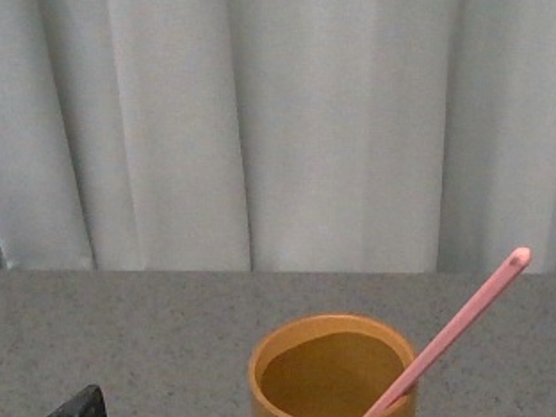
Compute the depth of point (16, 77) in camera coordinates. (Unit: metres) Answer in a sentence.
From where the picture was taken, point (16, 77) is about 0.559 metres away.
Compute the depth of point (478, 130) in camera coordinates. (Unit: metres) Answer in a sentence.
From where the picture was taken, point (478, 130) is about 0.603 metres away.
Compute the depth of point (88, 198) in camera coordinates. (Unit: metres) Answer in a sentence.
From where the picture was taken, point (88, 198) is about 0.640 metres away.
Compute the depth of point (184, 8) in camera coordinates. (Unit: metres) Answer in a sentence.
From where the picture was taken, point (184, 8) is about 0.527 metres away.
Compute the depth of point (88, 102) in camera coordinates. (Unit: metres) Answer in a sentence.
From where the picture was taken, point (88, 102) is about 0.598 metres away.
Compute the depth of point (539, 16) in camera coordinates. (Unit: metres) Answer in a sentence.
From where the picture was taken, point (539, 16) is about 0.540 metres away.
